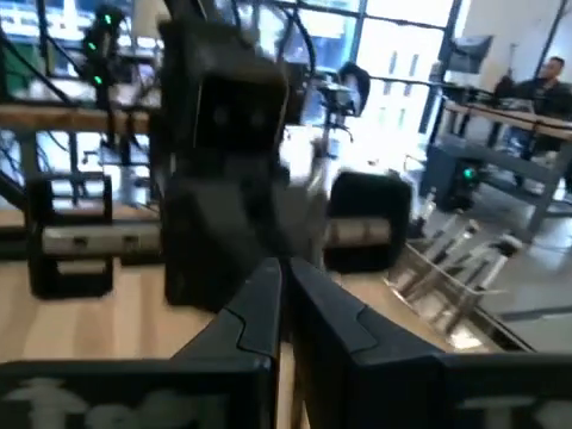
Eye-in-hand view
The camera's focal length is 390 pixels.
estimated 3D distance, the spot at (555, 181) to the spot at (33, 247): 3.4 metres
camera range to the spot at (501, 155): 3.2 metres
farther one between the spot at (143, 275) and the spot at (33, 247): the spot at (143, 275)
